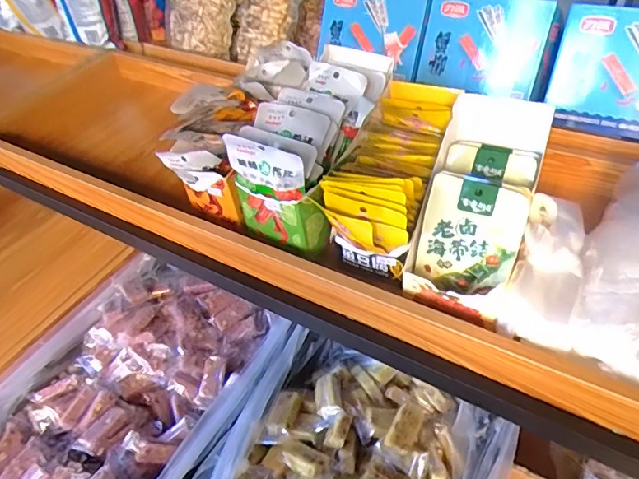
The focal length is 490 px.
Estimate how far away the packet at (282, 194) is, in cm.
55.1
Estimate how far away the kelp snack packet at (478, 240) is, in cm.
48.8
